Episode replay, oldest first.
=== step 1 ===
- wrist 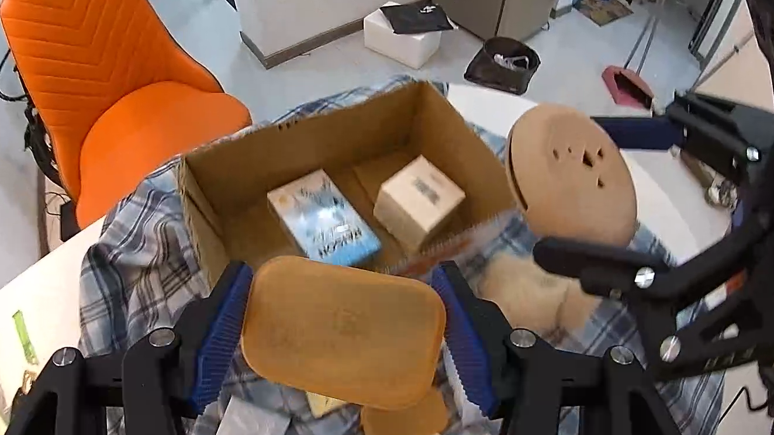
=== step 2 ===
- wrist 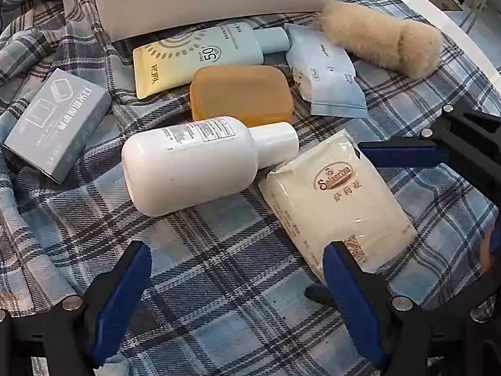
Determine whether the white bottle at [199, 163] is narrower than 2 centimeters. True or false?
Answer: false
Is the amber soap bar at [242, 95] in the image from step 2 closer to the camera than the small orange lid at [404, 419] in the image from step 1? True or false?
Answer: true
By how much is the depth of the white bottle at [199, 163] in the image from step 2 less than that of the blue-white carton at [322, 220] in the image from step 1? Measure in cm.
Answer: 16.1 centimeters
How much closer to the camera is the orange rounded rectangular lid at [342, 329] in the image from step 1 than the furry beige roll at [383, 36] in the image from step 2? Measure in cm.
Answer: 8.3 centimeters
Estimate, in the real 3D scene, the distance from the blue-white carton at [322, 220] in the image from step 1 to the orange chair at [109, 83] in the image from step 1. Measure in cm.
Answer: 84.6 centimeters
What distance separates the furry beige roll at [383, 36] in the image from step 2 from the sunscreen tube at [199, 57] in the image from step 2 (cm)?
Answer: 13.7 centimeters
